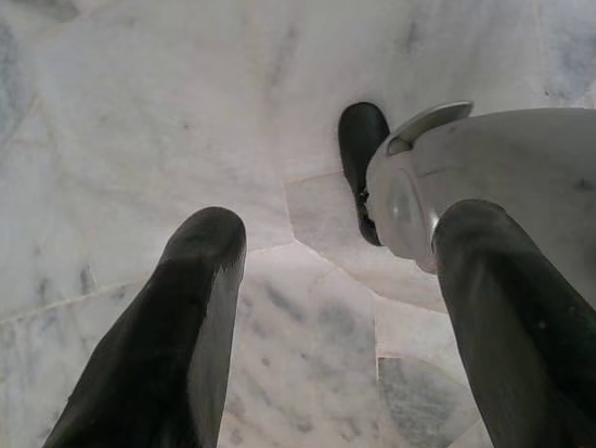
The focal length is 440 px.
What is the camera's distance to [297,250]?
62.9 centimetres

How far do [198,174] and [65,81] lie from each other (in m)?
0.230

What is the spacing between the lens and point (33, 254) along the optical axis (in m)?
0.676

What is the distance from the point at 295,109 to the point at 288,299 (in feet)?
0.906

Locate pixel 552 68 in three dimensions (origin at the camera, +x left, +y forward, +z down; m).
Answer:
(-0.332, 0.547, -0.202)

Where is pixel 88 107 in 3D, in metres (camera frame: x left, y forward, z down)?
(0.300, 0.617, -0.166)

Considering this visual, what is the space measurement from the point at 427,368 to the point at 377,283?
0.502 feet

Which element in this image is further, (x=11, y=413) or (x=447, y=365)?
(x=11, y=413)

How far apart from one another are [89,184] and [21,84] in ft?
0.559

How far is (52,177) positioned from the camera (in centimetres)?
64.7

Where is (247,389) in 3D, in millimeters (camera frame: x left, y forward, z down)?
(78, 683, 259)

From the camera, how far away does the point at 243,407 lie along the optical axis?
27.19 inches

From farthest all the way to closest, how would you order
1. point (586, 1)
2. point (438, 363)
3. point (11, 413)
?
point (11, 413)
point (438, 363)
point (586, 1)

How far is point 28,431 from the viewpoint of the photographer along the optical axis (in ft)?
2.466

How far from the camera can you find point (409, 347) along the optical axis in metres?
0.645

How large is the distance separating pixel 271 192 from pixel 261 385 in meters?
0.303

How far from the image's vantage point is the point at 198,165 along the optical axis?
2.031 ft

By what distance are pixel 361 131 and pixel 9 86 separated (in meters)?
0.510

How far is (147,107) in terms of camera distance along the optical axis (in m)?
0.608

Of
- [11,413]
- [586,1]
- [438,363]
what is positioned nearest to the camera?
[586,1]

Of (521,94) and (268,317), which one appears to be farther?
(268,317)

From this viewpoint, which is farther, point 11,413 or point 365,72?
point 11,413

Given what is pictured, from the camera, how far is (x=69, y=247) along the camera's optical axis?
668mm
